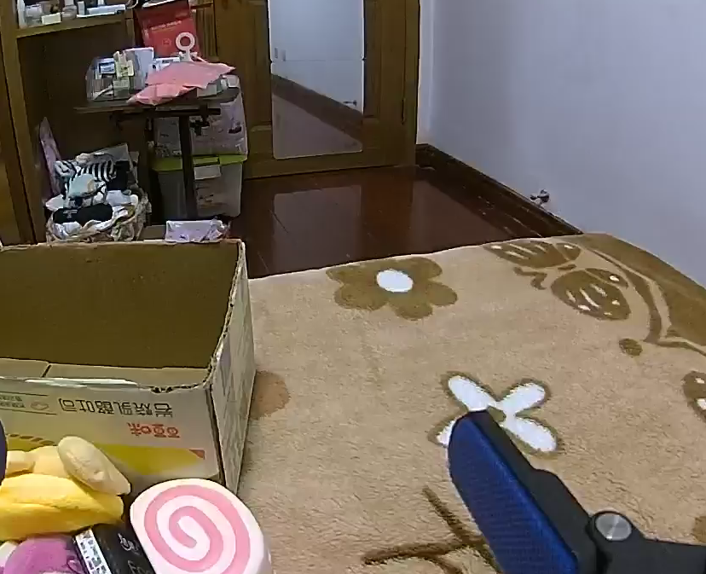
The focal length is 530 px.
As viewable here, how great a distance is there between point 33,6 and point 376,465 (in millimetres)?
1330

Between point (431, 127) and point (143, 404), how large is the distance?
7.252 ft

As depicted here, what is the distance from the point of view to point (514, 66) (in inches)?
65.69

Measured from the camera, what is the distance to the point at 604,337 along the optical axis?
17.02 inches

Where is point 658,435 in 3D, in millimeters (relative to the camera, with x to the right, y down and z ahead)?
(230, 107, 328)

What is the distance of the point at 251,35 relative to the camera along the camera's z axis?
1.781 metres

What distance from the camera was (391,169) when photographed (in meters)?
2.294

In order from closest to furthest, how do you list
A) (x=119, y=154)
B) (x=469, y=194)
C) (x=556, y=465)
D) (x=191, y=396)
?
1. (x=191, y=396)
2. (x=556, y=465)
3. (x=119, y=154)
4. (x=469, y=194)

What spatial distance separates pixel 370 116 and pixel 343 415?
1.973m

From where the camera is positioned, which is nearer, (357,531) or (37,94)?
(357,531)

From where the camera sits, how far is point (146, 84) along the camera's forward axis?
108.1 centimetres

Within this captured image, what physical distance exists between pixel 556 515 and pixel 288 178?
213.3 centimetres

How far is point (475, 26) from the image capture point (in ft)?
5.894

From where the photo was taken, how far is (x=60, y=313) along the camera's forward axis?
0.353m

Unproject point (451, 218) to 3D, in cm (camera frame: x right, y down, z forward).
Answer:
(36.1, -23.9, 187.2)

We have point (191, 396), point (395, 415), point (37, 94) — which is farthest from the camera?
point (37, 94)

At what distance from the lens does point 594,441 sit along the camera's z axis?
1.071ft

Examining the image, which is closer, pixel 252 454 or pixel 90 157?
pixel 252 454

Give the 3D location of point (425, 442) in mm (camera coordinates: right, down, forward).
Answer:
(50, 101, 335)

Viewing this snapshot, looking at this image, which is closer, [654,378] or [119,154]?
[654,378]

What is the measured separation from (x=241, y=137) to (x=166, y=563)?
1519 mm

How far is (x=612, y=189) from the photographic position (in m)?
1.411

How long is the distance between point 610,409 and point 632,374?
54mm
